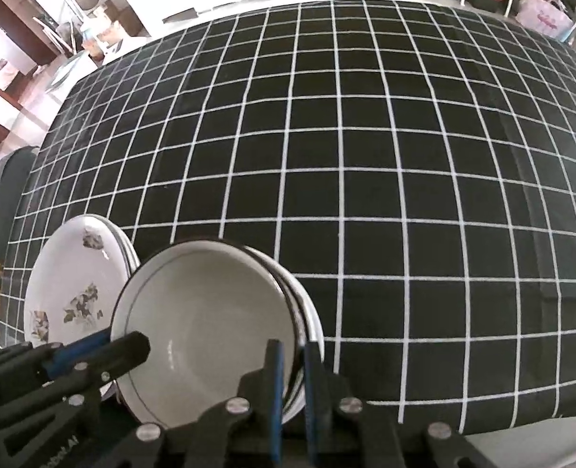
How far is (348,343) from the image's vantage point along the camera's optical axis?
7.70 inches

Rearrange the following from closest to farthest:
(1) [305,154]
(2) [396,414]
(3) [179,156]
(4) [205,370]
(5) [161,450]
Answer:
(5) [161,450] → (4) [205,370] → (2) [396,414] → (1) [305,154] → (3) [179,156]

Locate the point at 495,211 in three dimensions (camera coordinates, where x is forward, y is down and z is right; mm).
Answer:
(206, -26, 179)

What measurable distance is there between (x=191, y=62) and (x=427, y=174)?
35.5cm

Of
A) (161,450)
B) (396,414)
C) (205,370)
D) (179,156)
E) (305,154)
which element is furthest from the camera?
(179,156)

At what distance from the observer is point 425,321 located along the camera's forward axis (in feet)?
0.62

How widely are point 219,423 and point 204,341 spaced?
90 millimetres

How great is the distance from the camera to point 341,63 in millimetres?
296

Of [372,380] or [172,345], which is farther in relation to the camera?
[372,380]

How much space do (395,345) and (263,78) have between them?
12.18 inches

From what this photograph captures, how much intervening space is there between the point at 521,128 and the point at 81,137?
23.73 inches

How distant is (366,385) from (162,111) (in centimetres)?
37.6

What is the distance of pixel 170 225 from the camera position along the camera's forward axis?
26.1cm

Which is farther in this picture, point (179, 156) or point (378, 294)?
point (179, 156)

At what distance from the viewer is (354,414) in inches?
2.71

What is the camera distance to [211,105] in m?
0.31

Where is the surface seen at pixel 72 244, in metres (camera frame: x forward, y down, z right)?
(0.243, 0.002, -0.226)

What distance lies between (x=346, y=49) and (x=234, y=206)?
24.6cm

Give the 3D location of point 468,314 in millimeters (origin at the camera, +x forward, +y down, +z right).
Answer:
(184, 57, 137)

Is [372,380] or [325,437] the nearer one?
[325,437]

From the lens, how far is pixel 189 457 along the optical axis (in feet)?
0.16

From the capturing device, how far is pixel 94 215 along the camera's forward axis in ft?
0.75

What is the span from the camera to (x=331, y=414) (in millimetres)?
72
